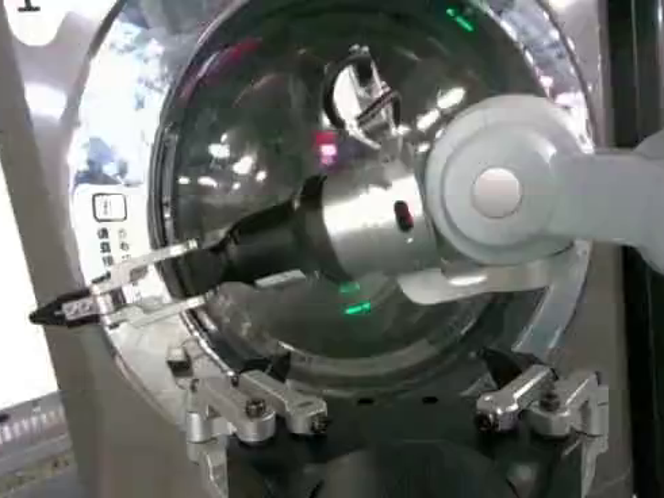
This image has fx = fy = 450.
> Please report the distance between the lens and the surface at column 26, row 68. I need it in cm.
I'd estimate 48.4 cm.
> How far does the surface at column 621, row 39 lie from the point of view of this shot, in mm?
Roughly 502 mm.
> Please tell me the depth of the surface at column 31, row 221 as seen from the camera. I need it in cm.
Roughly 53.1 cm from the viewpoint.
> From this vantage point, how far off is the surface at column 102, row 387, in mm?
Roughly 532 mm.
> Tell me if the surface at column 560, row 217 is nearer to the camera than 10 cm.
No
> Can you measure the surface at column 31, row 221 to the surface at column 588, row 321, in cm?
roughly 65.4 cm
